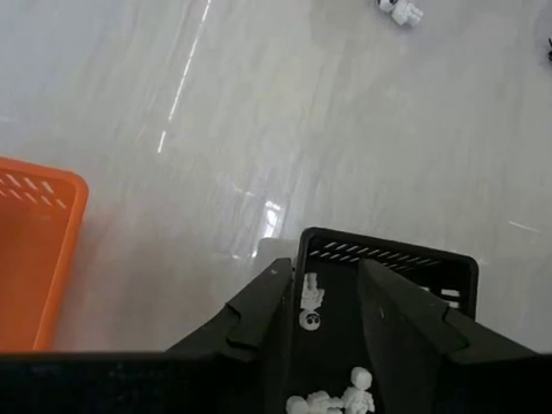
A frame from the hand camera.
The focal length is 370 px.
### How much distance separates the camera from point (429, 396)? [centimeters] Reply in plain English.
From the lens, point (429, 396) is about 6.2 cm away.

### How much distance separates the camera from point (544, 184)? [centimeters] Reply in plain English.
From the lens, point (544, 184) is about 30.6 cm away.

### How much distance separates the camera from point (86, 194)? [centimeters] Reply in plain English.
From the lens, point (86, 194) is about 16.7 cm away.

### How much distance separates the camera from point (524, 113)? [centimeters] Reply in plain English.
From the lens, point (524, 113) is about 31.0 cm away.

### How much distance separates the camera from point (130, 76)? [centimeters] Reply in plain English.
From the lens, point (130, 76) is about 23.4 cm away.

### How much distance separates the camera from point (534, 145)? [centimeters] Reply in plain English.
From the lens, point (534, 145) is about 30.8 cm away.

